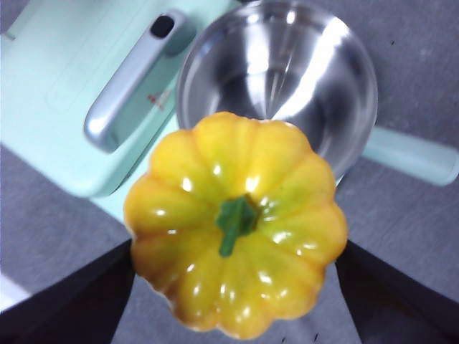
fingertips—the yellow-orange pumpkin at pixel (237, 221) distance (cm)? 3.2cm
